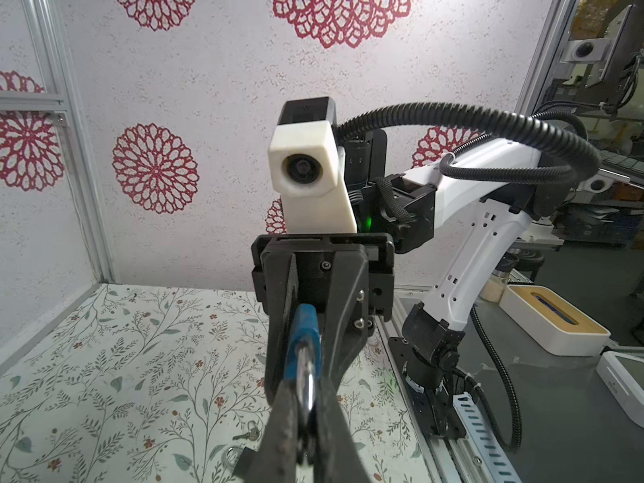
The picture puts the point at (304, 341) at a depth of 10.5 cm.
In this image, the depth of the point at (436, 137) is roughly 66.7 cm.
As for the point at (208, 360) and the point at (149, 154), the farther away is the point at (149, 154).
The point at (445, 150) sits 68.3 cm from the camera.
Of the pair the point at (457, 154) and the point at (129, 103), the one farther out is the point at (129, 103).
